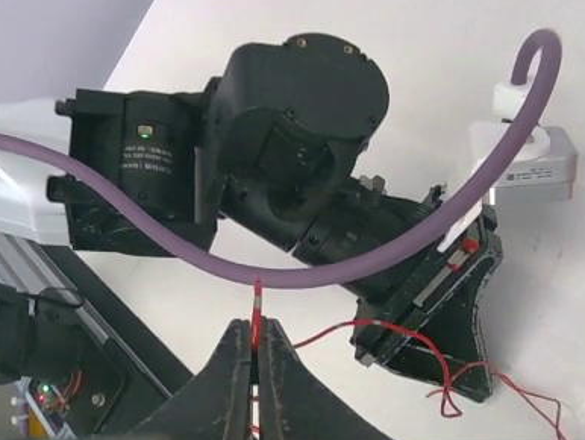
the point at (58,219) z distance from camera ... 0.284 meters
the point at (397,386) z distance from camera ... 0.414 meters
the point at (323,339) distance from viewpoint ... 0.463 meters
